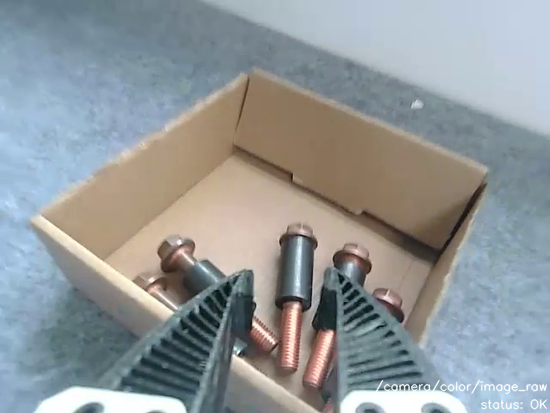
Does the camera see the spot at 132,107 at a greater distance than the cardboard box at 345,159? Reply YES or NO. YES.
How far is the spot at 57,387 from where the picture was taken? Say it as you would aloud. Six inches.
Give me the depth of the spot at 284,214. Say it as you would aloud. Nine inches.
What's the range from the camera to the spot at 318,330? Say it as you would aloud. Seven inches.
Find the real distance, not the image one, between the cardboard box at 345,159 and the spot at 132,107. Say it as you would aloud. Seven inches.
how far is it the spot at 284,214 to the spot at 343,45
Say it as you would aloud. Nine inches.
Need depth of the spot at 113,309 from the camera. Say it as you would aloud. Seven inches.
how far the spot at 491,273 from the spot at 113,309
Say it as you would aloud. Eight inches.
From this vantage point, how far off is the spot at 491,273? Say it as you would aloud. Nine inches.
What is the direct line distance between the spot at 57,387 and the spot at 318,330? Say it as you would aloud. Five inches.
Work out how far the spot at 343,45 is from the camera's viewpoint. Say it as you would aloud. Fifteen inches.
